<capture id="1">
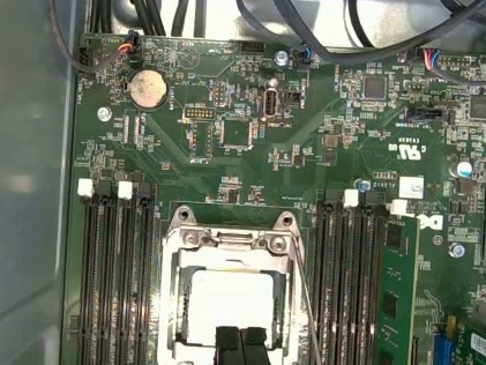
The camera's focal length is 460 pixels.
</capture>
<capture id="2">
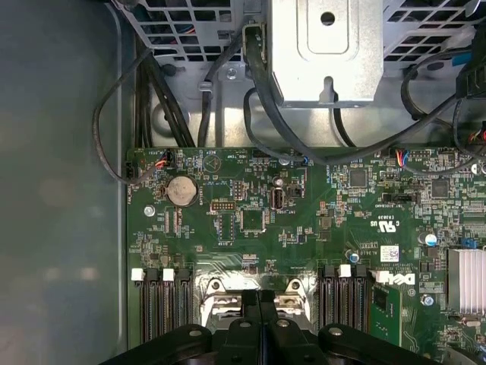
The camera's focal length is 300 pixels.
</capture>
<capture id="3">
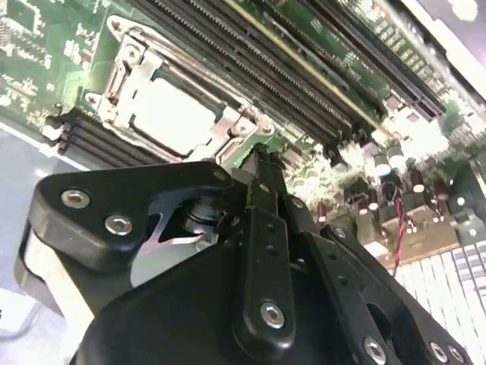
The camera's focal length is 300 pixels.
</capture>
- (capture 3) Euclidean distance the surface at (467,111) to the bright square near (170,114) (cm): 15.4
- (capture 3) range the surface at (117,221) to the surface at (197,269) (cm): 2.2
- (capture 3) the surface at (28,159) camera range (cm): 21.0
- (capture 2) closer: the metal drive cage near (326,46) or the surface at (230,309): metal drive cage near (326,46)
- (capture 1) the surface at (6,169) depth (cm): 17.5
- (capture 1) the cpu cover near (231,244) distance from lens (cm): 24.3
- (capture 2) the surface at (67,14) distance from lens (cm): 14.4
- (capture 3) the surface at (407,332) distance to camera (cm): 8.2
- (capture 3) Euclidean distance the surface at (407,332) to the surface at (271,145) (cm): 12.4
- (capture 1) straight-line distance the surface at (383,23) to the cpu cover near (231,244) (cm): 15.3
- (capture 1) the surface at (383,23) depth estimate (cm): 26.5
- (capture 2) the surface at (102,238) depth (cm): 18.2
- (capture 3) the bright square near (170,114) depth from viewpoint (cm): 17.3
